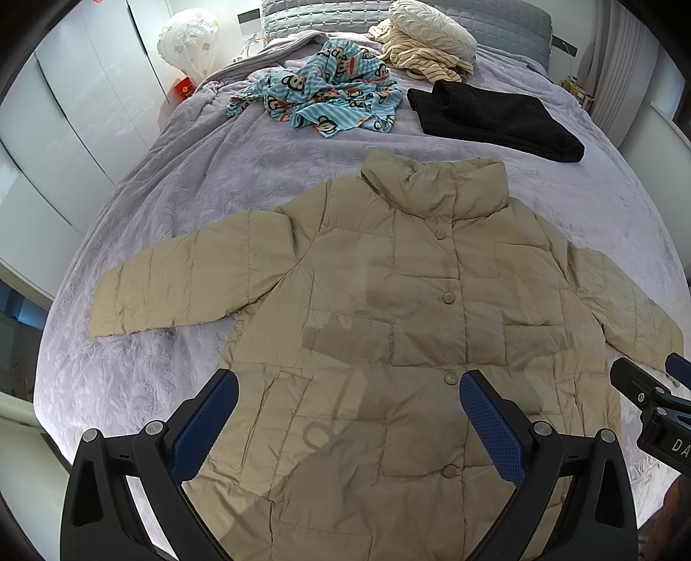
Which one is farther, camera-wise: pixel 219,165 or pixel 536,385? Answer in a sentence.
Given pixel 219,165 and pixel 536,385, the farther one from the lens is pixel 219,165.
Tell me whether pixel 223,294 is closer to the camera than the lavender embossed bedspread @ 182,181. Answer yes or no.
yes
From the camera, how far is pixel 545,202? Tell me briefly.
Pixel 545,202 appears at a camera distance of 0.392 metres.
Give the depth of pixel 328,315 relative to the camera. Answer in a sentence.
From where the picture was taken, pixel 328,315 is about 0.308 metres away.
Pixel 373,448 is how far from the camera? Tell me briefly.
The camera depth at pixel 373,448 is 0.235 metres.
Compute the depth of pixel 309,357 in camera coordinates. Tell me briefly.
In camera coordinates, pixel 309,357 has a depth of 0.287 metres.
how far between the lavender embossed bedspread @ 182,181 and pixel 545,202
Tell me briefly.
The lavender embossed bedspread @ 182,181 and pixel 545,202 are 0.746 metres apart.
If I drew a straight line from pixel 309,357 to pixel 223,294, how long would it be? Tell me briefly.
The distance separating pixel 309,357 and pixel 223,294 is roughly 0.144 metres.
